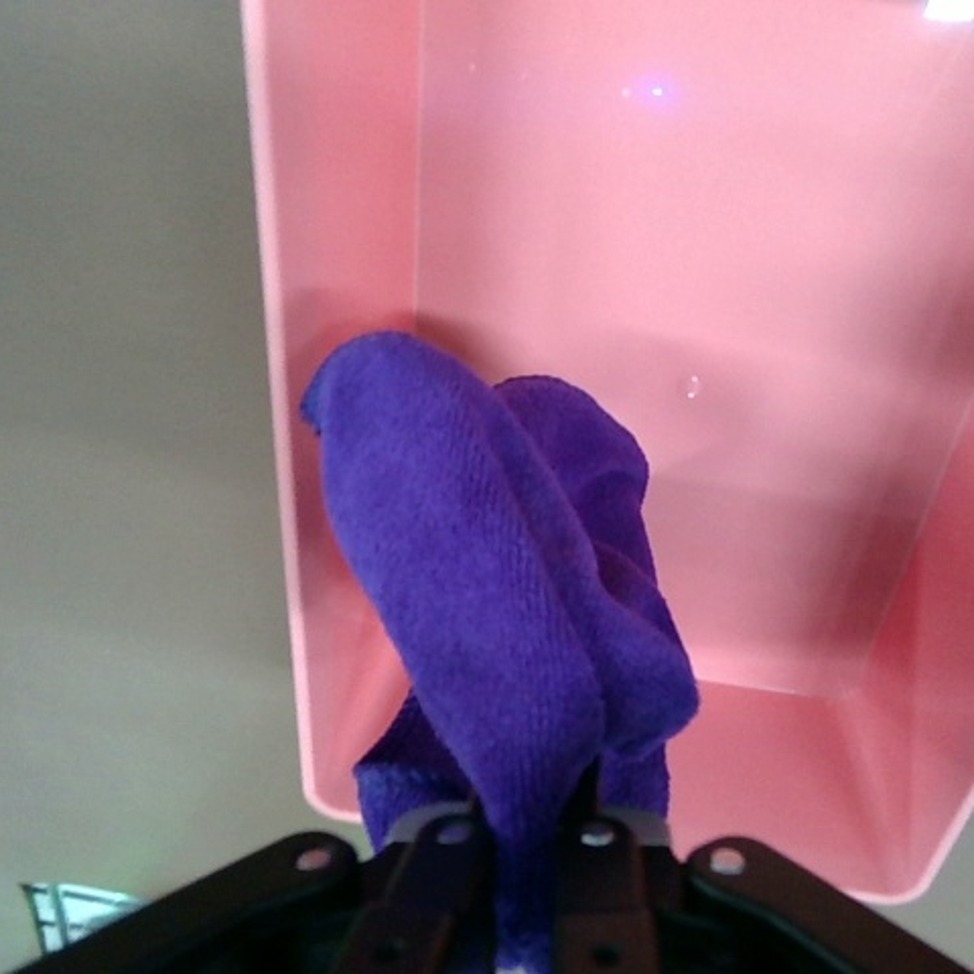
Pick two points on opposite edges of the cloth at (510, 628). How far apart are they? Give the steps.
Real size ~ 9.0 cm
Edge pixels: (473, 376), (551, 898)
Size in the image = sqrt((551 - 473)**2 + (898 - 376)**2) = 528 px
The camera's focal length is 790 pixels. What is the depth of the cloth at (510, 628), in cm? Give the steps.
Distance from the camera = focal length * real size / size in the image = 790 * 9.0 / 528 = 13.5 cm
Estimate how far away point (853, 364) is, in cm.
30.2
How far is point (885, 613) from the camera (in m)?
0.359
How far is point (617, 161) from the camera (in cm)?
26.9
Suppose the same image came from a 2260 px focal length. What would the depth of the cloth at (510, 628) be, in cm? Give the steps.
Distance from the camera = focal length * real size / size in the image = 2260 * 9.0 / 528 = 38.5 cm
